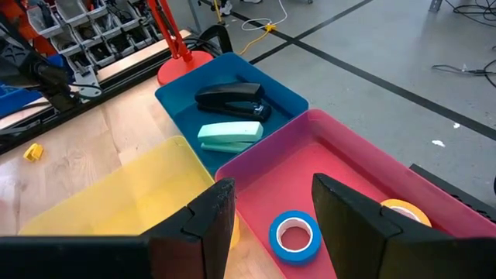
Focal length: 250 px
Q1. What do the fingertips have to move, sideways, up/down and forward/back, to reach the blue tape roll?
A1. 44 millimetres right; 143 millimetres down; 164 millimetres forward

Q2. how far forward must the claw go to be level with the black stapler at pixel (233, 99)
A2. 363 millimetres

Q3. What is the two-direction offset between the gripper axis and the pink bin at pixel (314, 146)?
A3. 94 millimetres right; 94 millimetres down

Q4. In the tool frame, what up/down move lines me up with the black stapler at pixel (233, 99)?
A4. 34 millimetres down

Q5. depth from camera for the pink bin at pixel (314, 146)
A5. 406 millimetres

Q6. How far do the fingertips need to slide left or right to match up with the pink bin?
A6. 94 millimetres right

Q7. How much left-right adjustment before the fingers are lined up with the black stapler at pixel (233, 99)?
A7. 39 millimetres left

